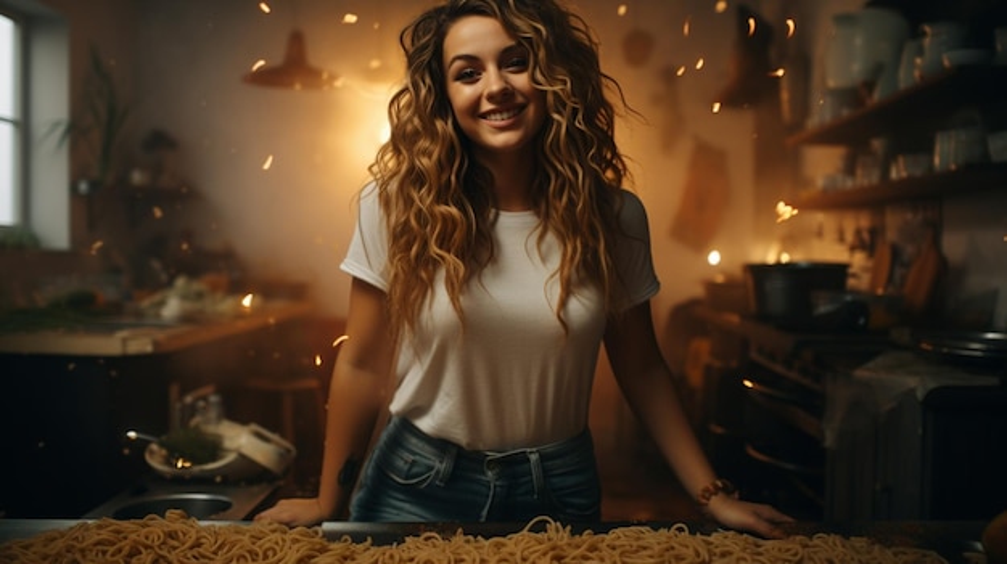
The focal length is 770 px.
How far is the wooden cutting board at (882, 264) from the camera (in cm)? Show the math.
Edge pixels: (886, 240), (877, 295)
Actual size ~ 14.5 cm
Size in pixels = sqrt((886 - 877)**2 + (295 - 240)**2) = 56 px
Depth = focal length * actual size / size in pixels = 770 * 14.5 / 56 = 199.4 cm
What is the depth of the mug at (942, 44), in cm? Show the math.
Edge pixels: (931, 22), (931, 76)
Actual size ~ 11.0 cm
Size in pixels = 76 - 22 = 54 px
Depth = focal length * actual size / size in pixels = 770 * 11.0 / 54 = 156.9 cm
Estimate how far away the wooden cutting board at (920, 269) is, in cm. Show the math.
Edge pixels: (937, 240), (906, 314)
Actual size ~ 19.4 cm
Size in pixels = sqrt((937 - 906)**2 + (314 - 240)**2) = 80 px
Depth = focal length * actual size / size in pixels = 770 * 19.4 / 80 = 186.7 cm
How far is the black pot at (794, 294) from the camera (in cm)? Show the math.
Edge pixels: (745, 277), (847, 274)
Actual size ~ 22.1 cm
Size in pixels = sqrt((847 - 745)**2 + (277 - 274)**2) = 102 px
Depth = focal length * actual size / size in pixels = 770 * 22.1 / 102 = 166.8 cm
